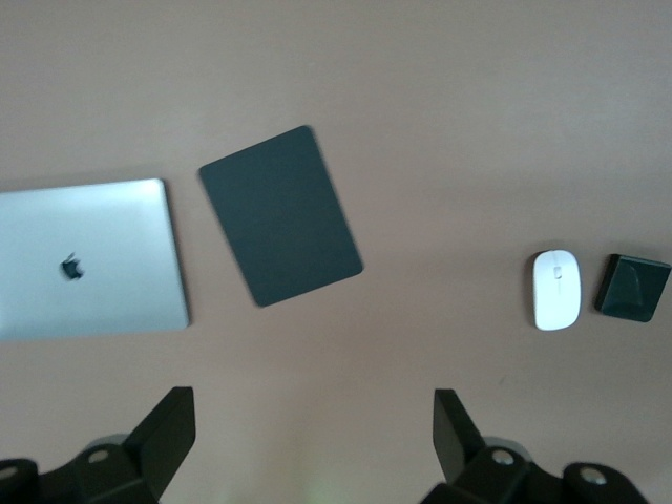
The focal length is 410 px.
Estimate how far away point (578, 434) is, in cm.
60.8
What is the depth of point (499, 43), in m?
0.488
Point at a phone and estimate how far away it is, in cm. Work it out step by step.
Location: (633, 289)
Edges: (621, 318), (642, 258)
Size in the image = √((642 − 621)² + (318 − 258)²) = 64 px
Real size ≈ 8.6 cm
Depth = focal length × real size / size in the image = 410 × 8.6 / 64 = 55.1 cm
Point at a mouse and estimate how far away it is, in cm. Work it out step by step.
Location: (555, 290)
Edges: (557, 250), (557, 330)
Size in the image = 330 − 250 = 80 px
Real size ≈ 11.1 cm
Depth = focal length × real size / size in the image = 410 × 11.1 / 80 = 56.9 cm
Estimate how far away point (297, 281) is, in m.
0.566
